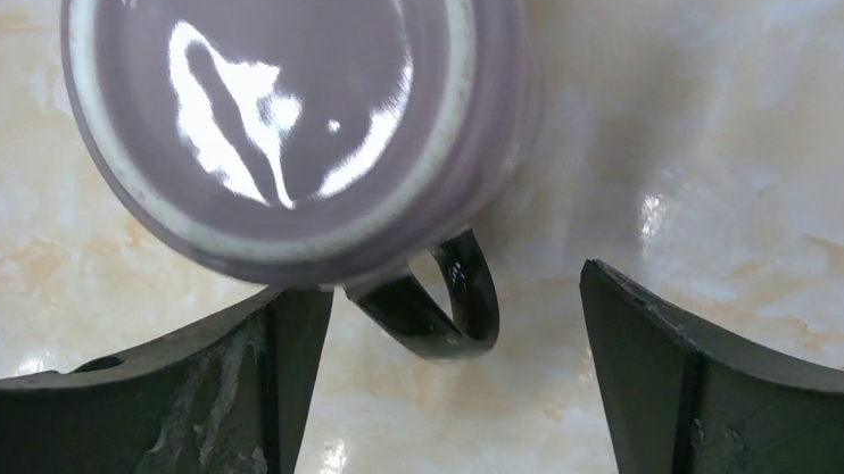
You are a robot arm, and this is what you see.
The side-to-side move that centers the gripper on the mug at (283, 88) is three centimetres to the left.
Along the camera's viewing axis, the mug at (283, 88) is eight centimetres out.
